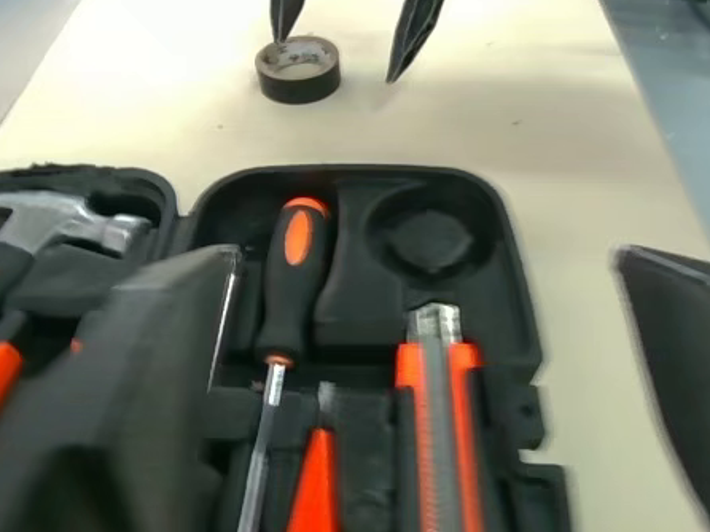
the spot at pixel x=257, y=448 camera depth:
8.5 inches
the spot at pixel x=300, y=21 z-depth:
17.5 inches
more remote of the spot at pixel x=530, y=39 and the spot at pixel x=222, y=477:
the spot at pixel x=530, y=39
